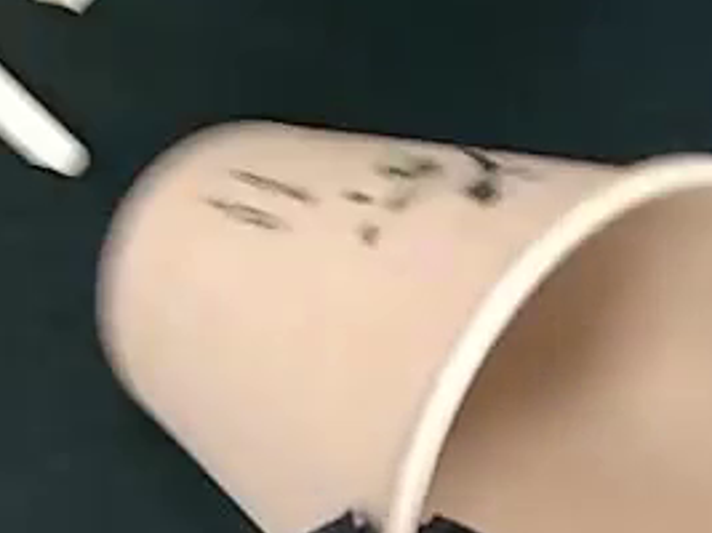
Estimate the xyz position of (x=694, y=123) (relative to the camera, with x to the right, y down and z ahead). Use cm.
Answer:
(5.9, -2.5, 21.2)

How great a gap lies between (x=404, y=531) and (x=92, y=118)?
0.314 ft

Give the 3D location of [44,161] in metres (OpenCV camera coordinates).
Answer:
(-0.048, -0.016, 0.196)

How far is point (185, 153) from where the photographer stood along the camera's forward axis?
0.654ft

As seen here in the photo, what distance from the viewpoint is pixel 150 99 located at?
197mm

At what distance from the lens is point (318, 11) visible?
198 mm

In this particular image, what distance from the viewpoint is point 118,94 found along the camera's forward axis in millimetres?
196

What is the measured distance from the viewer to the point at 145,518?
21.2 centimetres

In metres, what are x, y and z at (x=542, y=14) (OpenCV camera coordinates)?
(0.031, -0.041, 0.203)

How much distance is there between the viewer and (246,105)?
0.654 ft

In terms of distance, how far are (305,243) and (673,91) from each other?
8.0cm

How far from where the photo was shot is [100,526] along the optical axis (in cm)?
21.1

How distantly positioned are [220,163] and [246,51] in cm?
1.9

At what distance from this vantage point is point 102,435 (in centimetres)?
20.8

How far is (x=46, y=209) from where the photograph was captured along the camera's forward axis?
19.8cm

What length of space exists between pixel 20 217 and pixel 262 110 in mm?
41

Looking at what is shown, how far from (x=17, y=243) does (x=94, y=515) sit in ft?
0.159
